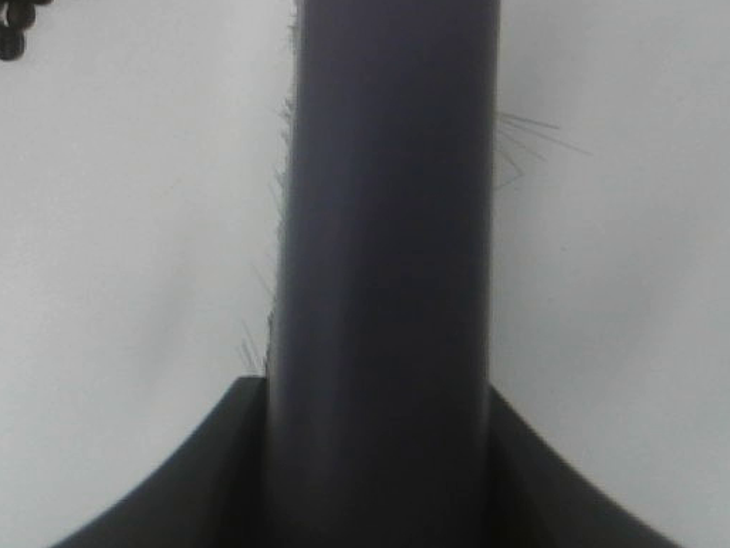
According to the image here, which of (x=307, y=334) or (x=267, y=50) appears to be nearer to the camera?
(x=307, y=334)

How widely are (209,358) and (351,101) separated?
0.518ft

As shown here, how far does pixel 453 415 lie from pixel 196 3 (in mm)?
174

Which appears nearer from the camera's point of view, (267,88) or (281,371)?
(281,371)

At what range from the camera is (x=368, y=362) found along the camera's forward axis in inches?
3.42

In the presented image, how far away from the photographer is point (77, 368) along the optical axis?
0.23 metres

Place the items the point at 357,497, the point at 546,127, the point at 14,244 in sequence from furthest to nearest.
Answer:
the point at 546,127 → the point at 14,244 → the point at 357,497

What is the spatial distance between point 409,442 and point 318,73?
49mm

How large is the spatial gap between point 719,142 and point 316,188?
21.5 centimetres

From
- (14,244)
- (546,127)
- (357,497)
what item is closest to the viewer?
(357,497)

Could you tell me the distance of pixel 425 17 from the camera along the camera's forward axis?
9.0 cm

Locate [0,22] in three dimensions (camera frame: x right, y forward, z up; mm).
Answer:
(-107, 207, 74)

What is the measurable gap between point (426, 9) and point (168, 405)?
0.17 meters

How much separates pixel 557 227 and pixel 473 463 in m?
0.17

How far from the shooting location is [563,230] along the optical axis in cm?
24.9

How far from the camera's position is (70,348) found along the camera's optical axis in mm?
223

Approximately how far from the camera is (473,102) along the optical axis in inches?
3.64

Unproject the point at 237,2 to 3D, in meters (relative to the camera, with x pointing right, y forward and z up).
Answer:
(-0.040, 0.219, 0.085)

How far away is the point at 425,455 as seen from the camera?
0.09 metres

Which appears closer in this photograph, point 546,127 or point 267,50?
point 267,50

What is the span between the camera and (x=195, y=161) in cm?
22.3

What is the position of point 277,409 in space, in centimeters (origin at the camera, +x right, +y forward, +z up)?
(-1.1, 9.3, -1.8)

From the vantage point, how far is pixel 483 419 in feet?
0.32
